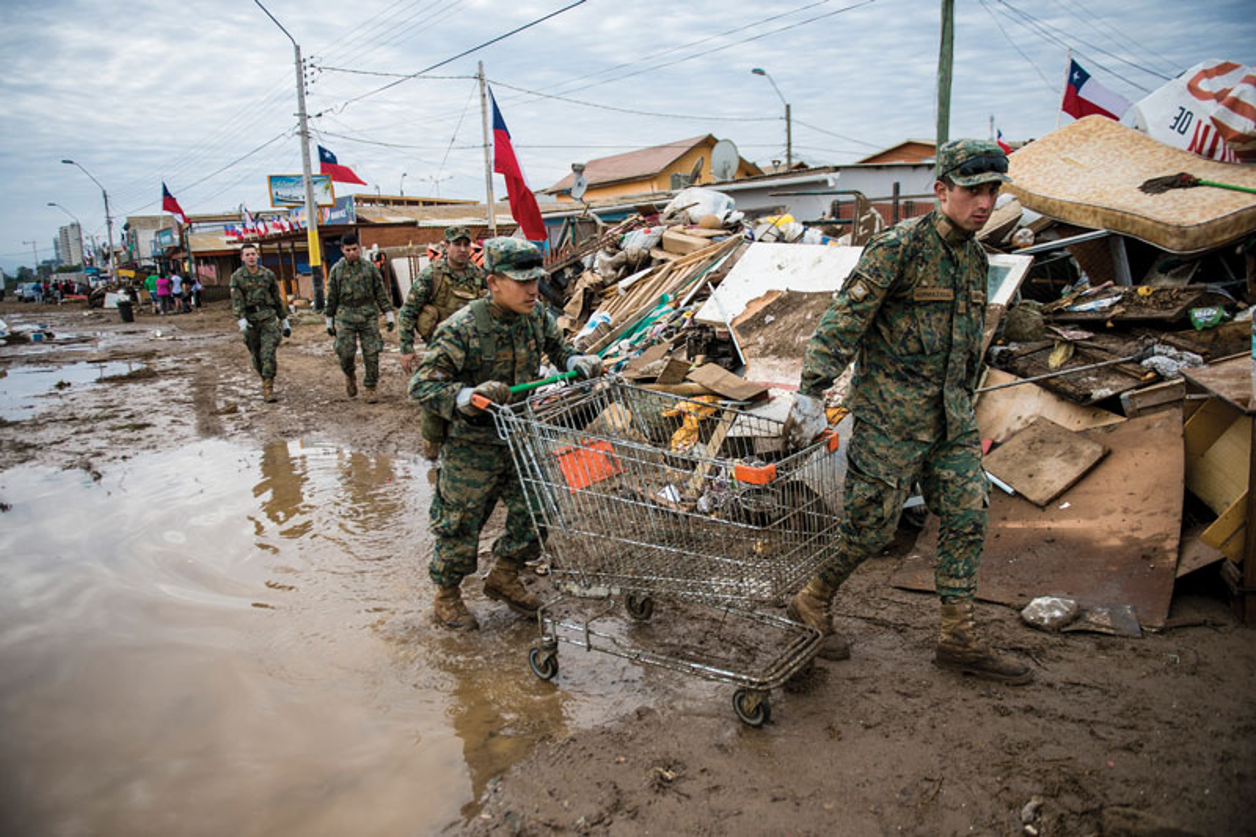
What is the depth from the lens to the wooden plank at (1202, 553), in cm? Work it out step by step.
Edge pixels: (1175, 577), (1223, 556)
Physical span parallel to the image plane: about 25.1 cm
Apparent span = sqrt((1223 - 1175)^2 + (577 - 556)^2) = 52 px
Focal length: about 720 px
Depth = focal length * physical span / apparent span = 720 * 25.1 / 52 = 347.5 cm
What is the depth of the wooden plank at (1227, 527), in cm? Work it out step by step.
Edge pixels: (1243, 493), (1237, 562)
Physical span parallel to the image plane: about 30.9 cm
Apparent span = sqrt((1243 - 1237)^2 + (562 - 493)^2) = 69 px
Depth = focal length * physical span / apparent span = 720 * 30.9 / 69 = 322.4 cm
